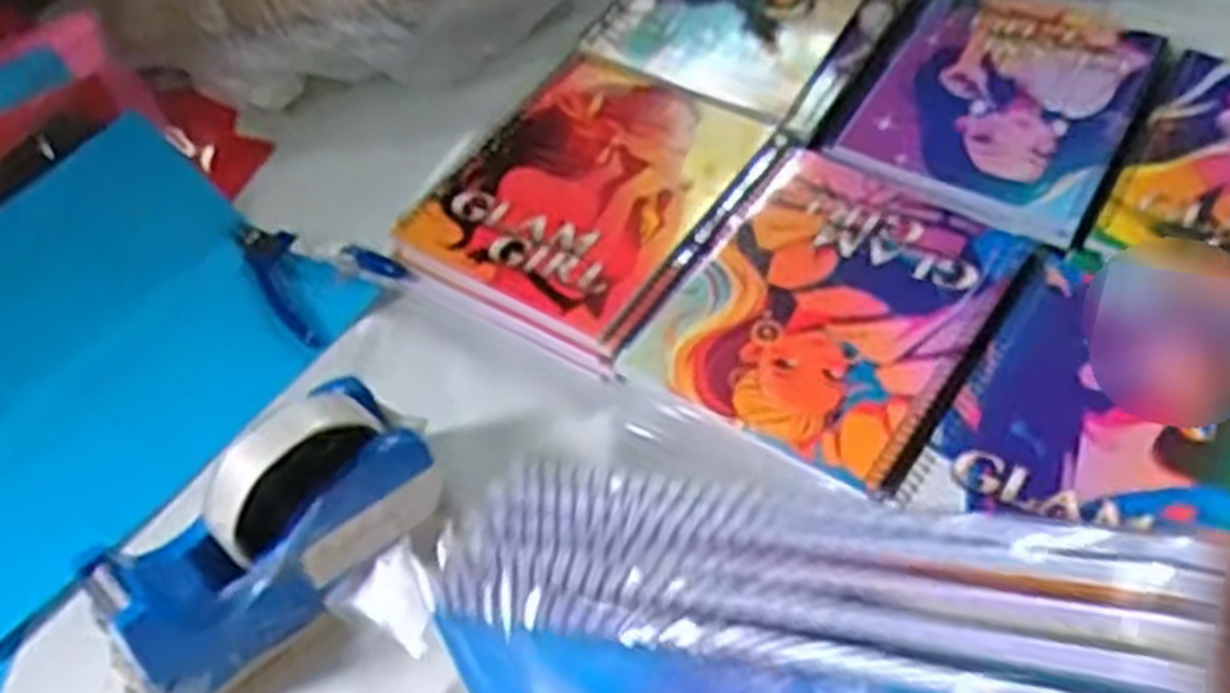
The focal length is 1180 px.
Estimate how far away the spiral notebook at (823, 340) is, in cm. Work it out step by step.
Endpoints: (902, 187), (746, 431)
Physical size: about 15.5 cm
Size in the image = sqrt((902 - 746)^2 + (431 - 187)^2) = 290 px
Depth = focal length * physical size / size in the image = 1180 * 15.5 / 290 = 63.1 cm
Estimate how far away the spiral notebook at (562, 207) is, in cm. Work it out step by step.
Endpoints: (397, 251), (775, 130)
Physical size: about 23.6 cm
Size in the image = sqrt((775 - 397)^2 + (251 - 130)^2) = 397 px
Depth = focal length * physical size / size in the image = 1180 * 23.6 / 397 = 70.1 cm
